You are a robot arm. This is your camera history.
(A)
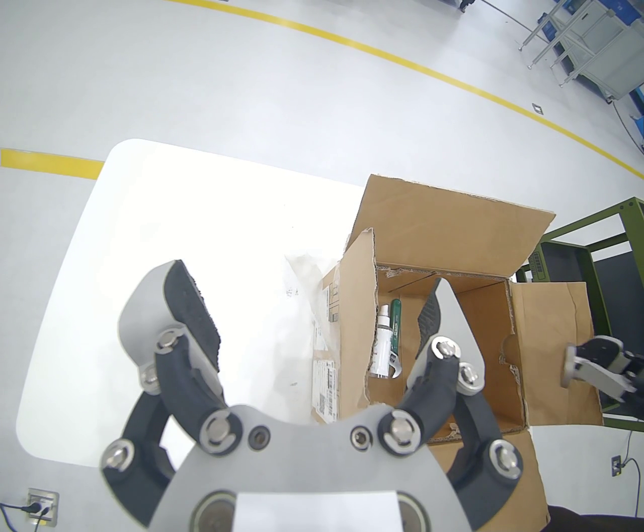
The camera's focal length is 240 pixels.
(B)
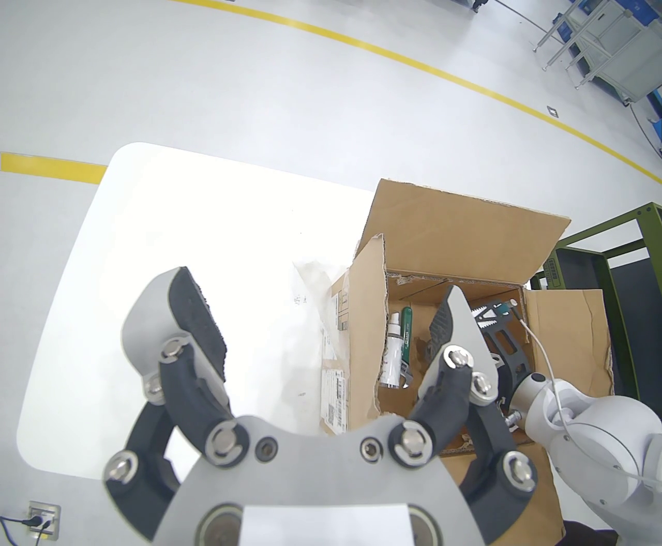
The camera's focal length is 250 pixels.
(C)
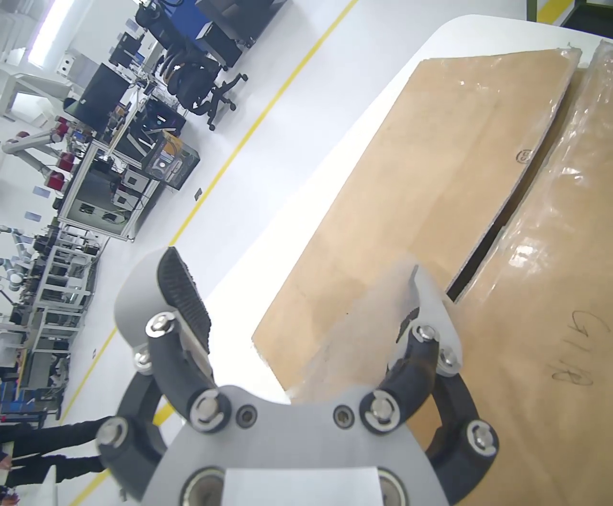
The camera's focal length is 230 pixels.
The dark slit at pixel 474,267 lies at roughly 0.14 meters from the camera.
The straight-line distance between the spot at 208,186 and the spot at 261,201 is 0.87 meters.
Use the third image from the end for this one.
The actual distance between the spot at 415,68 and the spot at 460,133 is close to 0.66 meters.
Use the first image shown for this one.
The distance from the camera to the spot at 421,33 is 1.99 meters.
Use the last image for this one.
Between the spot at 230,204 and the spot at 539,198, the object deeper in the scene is the spot at 230,204.
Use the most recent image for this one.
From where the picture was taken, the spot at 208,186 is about 2.20 meters away.
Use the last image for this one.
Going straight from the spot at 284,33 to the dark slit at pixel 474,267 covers 3.13 meters.
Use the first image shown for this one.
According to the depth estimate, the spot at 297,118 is 1.40 meters from the camera.
